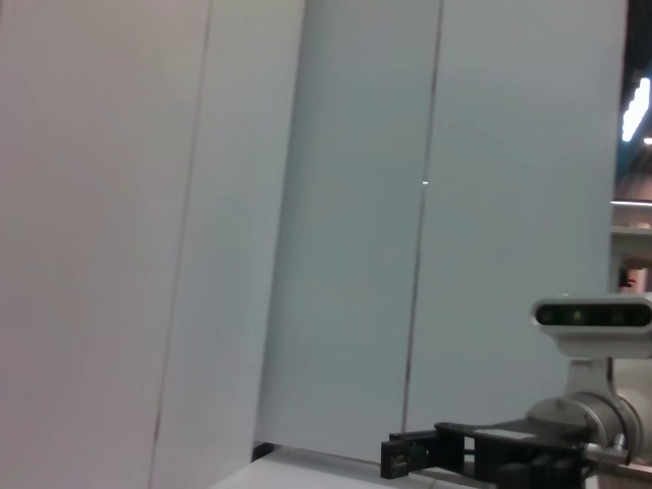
The actual distance between the surface at (29, 172) and the surface at (253, 168) is close to 59 cm.
The surface at (492, 294) is at a depth of 129 cm.
Measured point to point, the surface at (271, 197) and the surface at (91, 75) are 62 cm apart.
Comparing the surface at (224, 325) with the surface at (91, 75), the nearer to the camera is the surface at (91, 75).
The distance from the surface at (492, 294) to the surface at (424, 343) is 18 cm.
